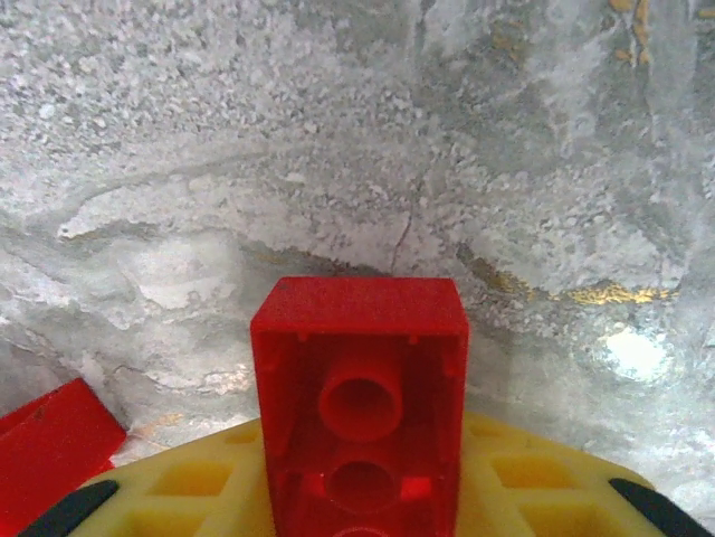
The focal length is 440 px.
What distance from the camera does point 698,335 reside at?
81 mm

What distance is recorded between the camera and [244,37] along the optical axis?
7.2 cm

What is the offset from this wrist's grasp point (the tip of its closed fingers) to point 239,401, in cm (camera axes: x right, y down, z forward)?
(-2.8, -0.6, 0.5)

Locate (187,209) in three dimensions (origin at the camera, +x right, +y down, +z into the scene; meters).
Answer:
(-0.033, -0.011, 0.084)

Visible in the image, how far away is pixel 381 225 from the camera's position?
8.1 cm

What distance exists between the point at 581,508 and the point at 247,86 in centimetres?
8.2

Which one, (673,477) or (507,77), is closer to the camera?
(507,77)

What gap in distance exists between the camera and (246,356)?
0.094m

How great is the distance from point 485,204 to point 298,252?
0.117 ft

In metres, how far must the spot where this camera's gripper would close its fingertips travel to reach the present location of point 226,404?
0.032

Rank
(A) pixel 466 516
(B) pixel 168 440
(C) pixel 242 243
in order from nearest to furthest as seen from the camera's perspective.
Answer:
(A) pixel 466 516 < (C) pixel 242 243 < (B) pixel 168 440

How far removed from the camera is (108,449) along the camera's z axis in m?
0.101

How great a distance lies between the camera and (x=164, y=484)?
0.215 ft

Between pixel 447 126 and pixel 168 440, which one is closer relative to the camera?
pixel 447 126

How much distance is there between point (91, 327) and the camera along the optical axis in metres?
0.096

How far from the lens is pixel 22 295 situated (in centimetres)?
9.6

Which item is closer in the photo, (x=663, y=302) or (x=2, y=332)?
(x=663, y=302)

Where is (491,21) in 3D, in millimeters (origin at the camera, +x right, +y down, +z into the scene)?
(21, -39, 68)

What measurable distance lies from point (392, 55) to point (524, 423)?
77mm

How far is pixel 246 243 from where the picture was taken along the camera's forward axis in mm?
85

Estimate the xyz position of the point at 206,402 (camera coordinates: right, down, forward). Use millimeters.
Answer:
(-35, 31, 100)

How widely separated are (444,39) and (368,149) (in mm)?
21

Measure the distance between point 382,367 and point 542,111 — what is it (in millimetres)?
49

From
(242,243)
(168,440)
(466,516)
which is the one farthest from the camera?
(168,440)

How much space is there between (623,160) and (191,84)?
0.075 metres

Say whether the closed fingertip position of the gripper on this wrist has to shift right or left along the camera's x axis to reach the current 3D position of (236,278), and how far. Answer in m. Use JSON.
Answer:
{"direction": "left", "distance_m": 0.026}
